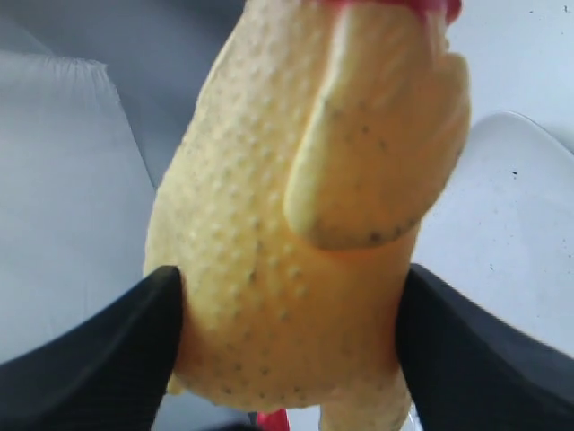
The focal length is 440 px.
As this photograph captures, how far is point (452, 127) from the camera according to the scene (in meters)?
0.094

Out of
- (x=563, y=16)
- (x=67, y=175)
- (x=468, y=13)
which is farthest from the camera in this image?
(x=67, y=175)

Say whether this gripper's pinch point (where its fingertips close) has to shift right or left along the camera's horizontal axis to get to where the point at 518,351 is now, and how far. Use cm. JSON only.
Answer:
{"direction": "right", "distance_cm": 3.7}

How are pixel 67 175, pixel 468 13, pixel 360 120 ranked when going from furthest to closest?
pixel 67 175 → pixel 468 13 → pixel 360 120

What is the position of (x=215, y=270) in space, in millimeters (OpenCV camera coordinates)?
(-16, 17, 101)

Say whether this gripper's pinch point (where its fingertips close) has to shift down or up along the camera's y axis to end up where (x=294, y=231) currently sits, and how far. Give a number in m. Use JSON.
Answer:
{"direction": "up", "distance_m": 0.024}

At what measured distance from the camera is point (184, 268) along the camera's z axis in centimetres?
10.8

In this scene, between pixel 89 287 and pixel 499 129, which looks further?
pixel 89 287

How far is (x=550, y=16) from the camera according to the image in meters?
0.279

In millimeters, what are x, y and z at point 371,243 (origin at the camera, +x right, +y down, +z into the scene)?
(19, 10, 96)

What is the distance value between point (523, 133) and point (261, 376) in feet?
0.836

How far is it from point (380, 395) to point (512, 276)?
21.4 cm

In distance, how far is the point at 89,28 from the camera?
0.668m

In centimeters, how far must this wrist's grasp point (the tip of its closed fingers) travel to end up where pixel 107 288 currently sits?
61.8

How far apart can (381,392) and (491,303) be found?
8.66 inches

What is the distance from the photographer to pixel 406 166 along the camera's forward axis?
93 mm

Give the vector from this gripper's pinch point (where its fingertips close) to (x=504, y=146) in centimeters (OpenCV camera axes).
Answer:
(14.5, -6.4, 17.8)

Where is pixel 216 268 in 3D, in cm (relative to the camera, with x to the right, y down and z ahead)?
(-1.6, 1.7, 10.0)

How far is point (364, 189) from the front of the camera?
0.092 m

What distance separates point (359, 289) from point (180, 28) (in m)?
0.717

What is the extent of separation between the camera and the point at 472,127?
0.321m

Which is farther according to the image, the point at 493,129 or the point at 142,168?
the point at 142,168

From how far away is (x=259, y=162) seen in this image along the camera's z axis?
0.097 metres

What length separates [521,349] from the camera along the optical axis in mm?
75

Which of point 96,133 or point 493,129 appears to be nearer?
point 493,129

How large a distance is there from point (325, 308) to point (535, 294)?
230mm

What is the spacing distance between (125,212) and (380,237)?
0.645 meters
